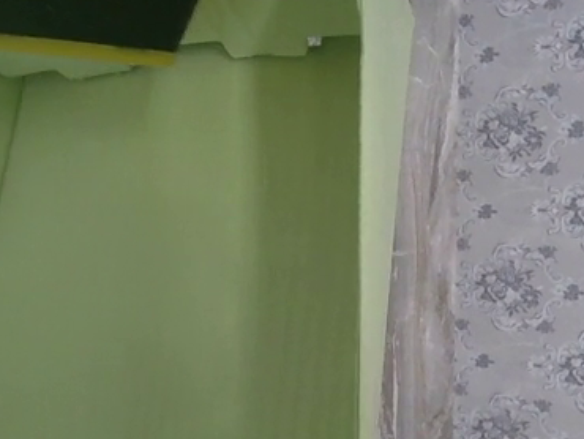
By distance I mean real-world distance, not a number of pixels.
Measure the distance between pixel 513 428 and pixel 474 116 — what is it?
0.793ft

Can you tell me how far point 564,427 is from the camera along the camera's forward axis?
1.410ft

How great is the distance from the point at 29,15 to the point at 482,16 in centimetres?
42.2

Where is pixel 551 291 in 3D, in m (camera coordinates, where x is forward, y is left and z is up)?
(0.434, -0.190, -0.052)

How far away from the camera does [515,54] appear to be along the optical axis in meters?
0.445

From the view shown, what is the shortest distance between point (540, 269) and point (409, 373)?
0.139m

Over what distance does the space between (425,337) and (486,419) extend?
0.122m

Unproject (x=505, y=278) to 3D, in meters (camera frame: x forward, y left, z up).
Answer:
(0.452, -0.162, -0.045)

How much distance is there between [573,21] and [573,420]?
0.941 ft

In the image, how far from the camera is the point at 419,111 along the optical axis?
38.2 cm

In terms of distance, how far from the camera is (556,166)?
430 millimetres

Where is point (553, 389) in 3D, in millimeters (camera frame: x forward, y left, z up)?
(434, -194, -126)

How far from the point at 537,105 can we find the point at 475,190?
0.248 feet

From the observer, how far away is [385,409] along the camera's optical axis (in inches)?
13.71

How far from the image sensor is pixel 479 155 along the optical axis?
46.1cm

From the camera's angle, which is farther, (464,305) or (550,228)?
(464,305)

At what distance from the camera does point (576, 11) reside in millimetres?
421

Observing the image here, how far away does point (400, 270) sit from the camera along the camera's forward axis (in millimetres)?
359

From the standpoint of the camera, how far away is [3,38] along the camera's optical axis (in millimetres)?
101
